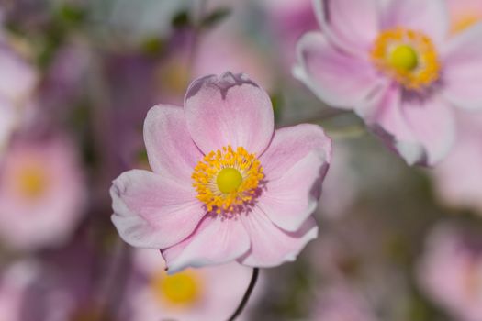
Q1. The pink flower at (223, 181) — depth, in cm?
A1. 33.5

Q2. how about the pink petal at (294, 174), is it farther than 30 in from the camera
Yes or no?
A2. No

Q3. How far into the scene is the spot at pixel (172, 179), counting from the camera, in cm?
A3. 33.3

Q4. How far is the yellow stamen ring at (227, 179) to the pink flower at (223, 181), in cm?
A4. 0.1

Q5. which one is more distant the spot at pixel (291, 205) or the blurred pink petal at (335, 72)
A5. blurred pink petal at (335, 72)

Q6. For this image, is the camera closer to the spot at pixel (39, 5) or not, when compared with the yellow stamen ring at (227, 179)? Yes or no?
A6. No

